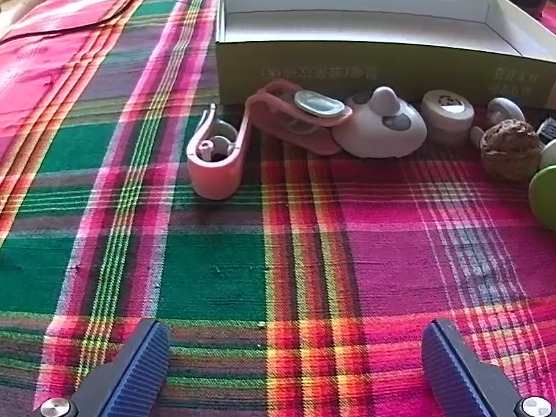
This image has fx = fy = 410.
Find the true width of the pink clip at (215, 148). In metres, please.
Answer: roughly 0.023 metres
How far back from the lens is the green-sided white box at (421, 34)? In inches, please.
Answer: roughly 11.1 inches
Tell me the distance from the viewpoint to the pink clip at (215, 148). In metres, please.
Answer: roughly 0.170 metres
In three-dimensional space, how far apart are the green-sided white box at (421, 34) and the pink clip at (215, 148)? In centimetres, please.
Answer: roughly 20.4 centimetres
